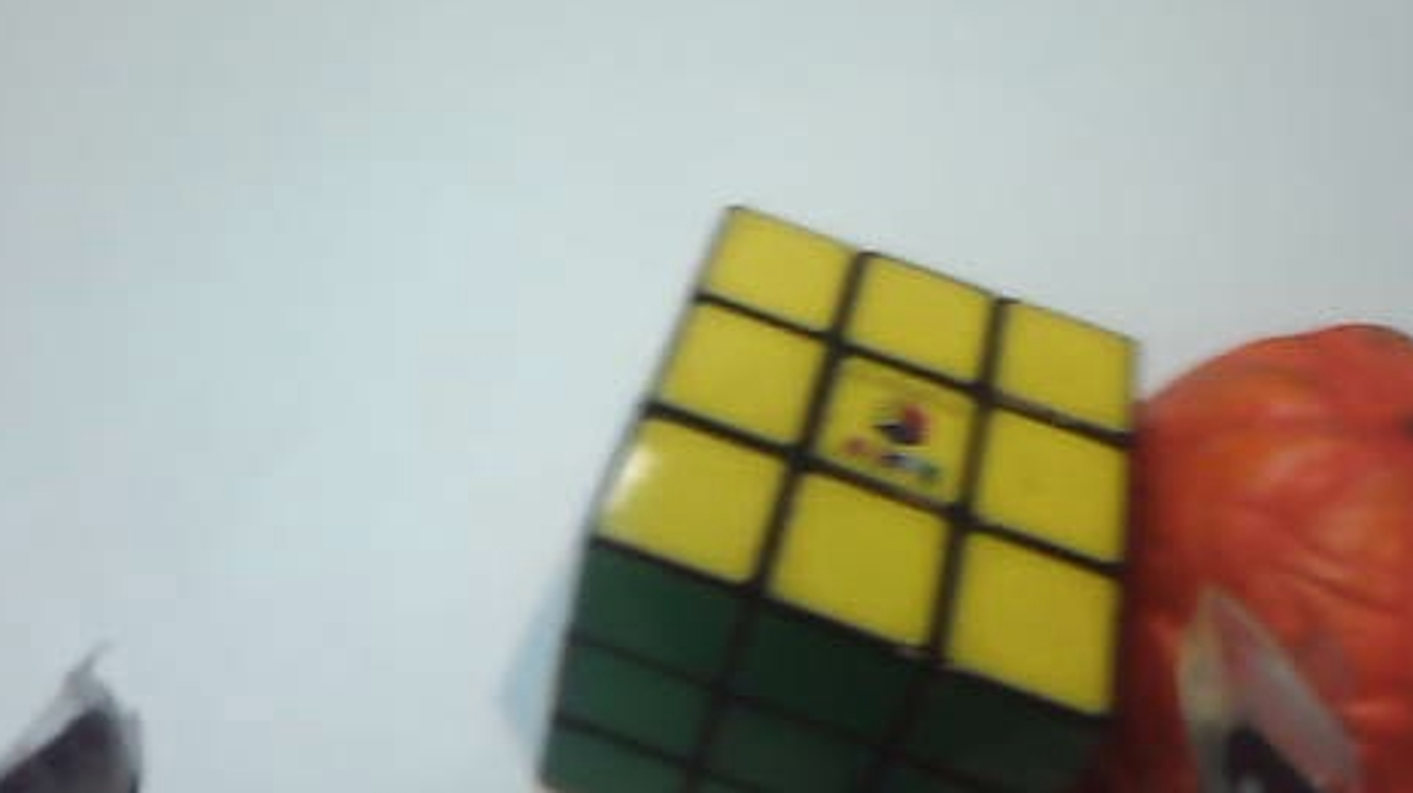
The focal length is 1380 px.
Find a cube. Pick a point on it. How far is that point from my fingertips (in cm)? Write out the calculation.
Where the fingertips would meet: at (650, 765), depth ≈ 9.5 cm
Cube: at (837, 672), depth ≈ 14.3 cm
Ahead = object depth − fingertip depth = 14.3 − 9.5 = 4.8 cm
Right of the fingertips ≈ 1.5 cm
Down from the fingertips ≈ 1.0 cm
Distance = √(ahead² + right² + down²) = √(4.8² + 1.5² + 1.0²) = 5.1 cm
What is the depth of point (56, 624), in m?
0.181
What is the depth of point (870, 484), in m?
0.152
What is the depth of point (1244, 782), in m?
0.087
